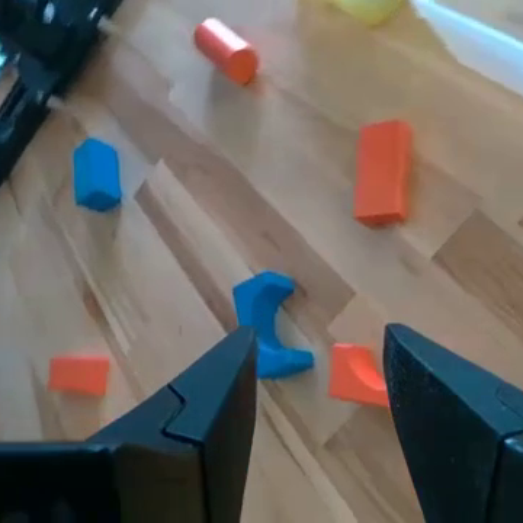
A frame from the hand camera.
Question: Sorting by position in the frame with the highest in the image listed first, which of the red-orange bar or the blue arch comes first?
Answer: the red-orange bar

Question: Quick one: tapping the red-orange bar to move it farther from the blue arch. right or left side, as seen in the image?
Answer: left

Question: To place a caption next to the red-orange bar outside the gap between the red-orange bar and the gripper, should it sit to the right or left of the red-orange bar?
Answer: right

